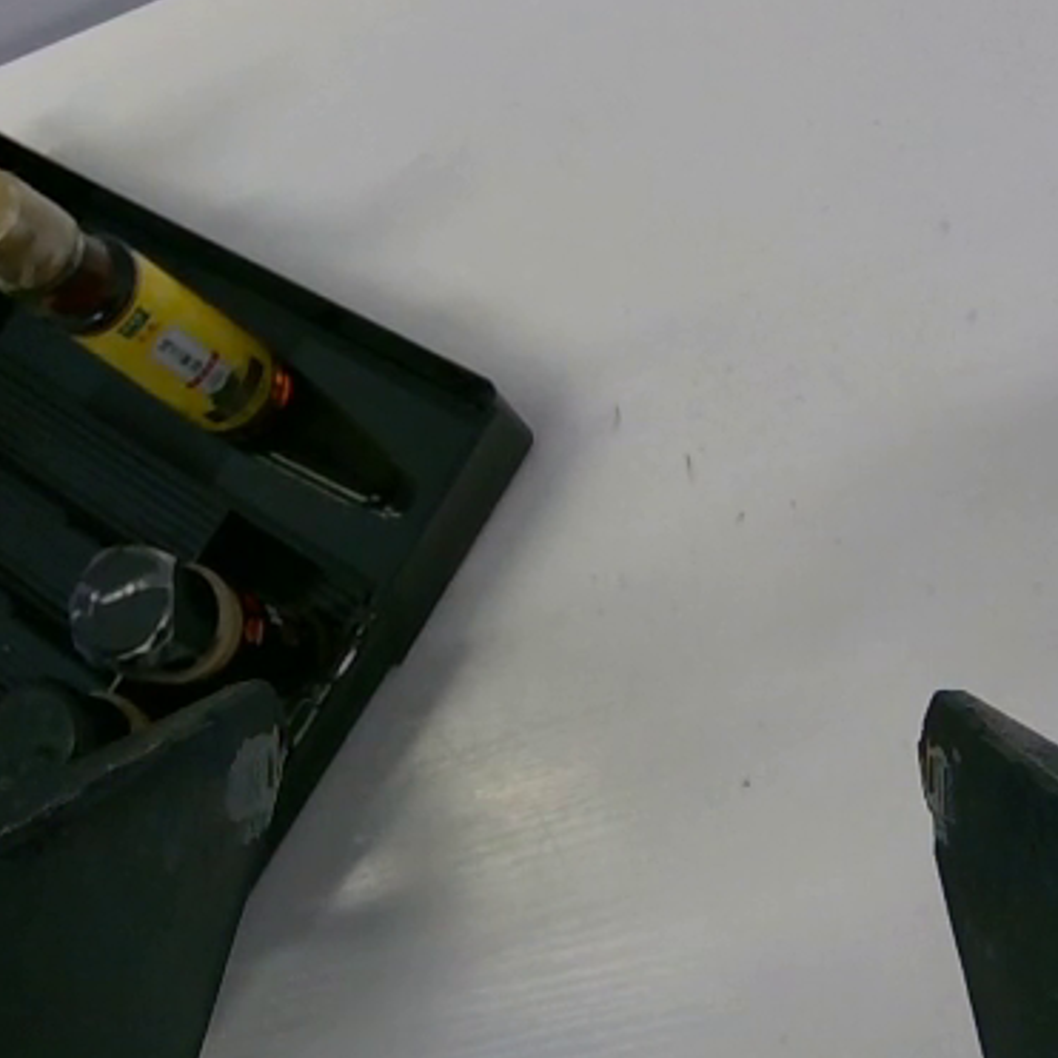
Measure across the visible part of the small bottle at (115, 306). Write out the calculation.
Real size ~ 3.7 cm
Edge pixels: (87, 346), (149, 260)
Size in pixels = sqrt((149 - 87)**2 + (346 - 260)**2) = 106 px
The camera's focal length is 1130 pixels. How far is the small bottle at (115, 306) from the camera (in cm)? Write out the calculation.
Depth = focal length * real size / size in pixels = 1130 * 3.7 / 106 = 39.4 cm
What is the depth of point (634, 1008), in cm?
39.5
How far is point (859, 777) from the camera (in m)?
0.397
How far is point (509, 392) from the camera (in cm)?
46.1
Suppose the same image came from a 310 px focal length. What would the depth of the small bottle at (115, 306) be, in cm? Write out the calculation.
Depth = focal length * real size / size in pixels = 310 * 3.7 / 106 = 10.8 cm
